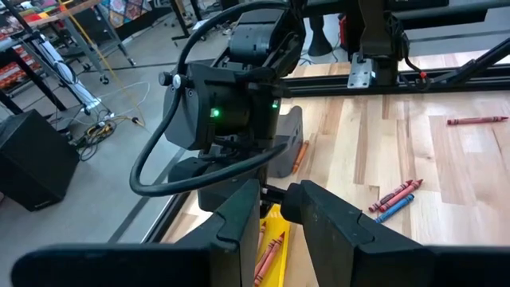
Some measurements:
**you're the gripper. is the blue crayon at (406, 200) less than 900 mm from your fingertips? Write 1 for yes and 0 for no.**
1

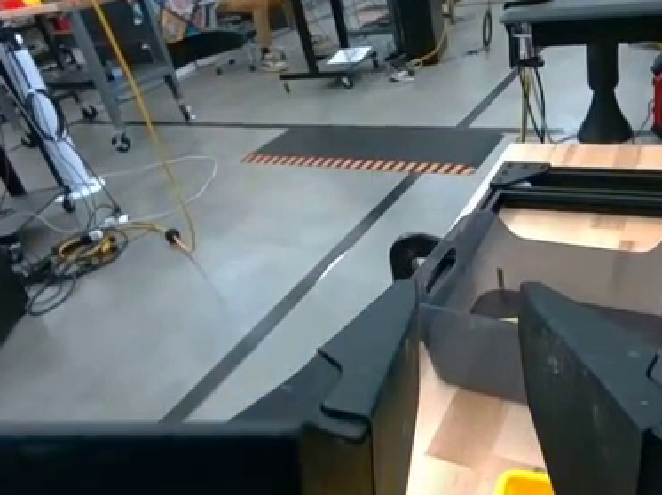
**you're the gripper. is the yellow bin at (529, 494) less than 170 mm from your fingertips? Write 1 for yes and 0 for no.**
0

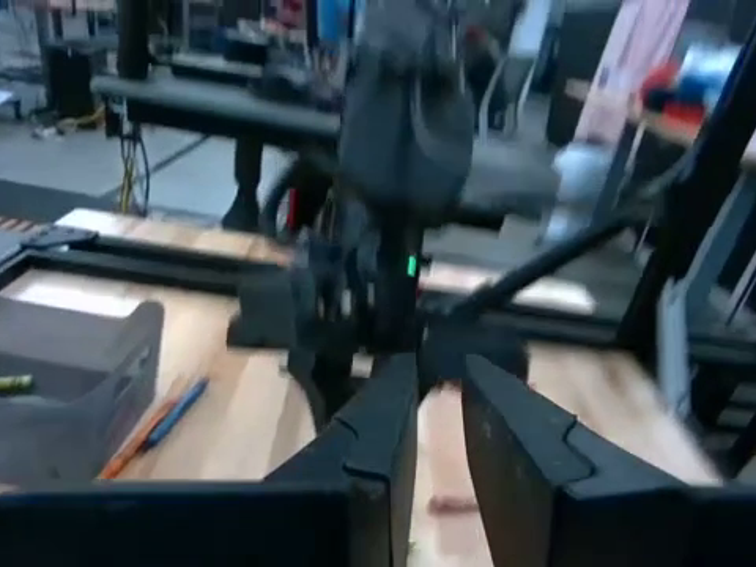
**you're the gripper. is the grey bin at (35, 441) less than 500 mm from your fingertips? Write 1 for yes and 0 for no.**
1

